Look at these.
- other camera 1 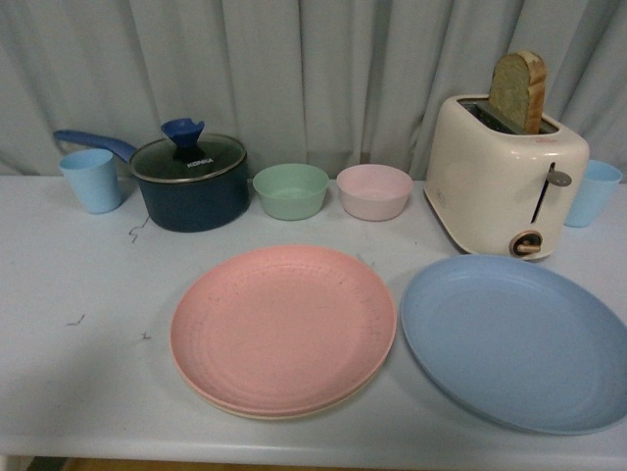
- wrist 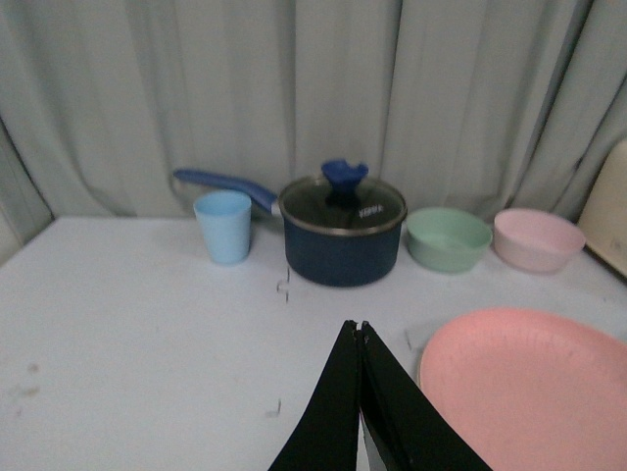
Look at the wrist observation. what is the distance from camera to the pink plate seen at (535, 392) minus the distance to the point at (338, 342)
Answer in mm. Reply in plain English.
The pink plate seen at (535, 392) is farther by 279 mm.

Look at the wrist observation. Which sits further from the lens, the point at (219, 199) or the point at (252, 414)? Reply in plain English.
I'd go with the point at (219, 199).

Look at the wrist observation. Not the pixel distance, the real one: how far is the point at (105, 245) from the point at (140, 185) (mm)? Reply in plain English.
101 mm

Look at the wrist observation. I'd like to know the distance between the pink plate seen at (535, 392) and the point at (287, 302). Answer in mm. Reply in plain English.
Around 278 mm, point to point.

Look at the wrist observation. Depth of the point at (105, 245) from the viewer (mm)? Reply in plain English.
Roughly 580 mm.

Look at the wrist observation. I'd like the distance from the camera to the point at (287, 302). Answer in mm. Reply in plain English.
The point at (287, 302) sits about 485 mm away.

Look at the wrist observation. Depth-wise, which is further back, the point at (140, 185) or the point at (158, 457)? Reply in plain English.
The point at (140, 185) sits farther back.

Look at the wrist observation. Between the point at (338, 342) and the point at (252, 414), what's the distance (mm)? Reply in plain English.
That's roughly 305 mm.

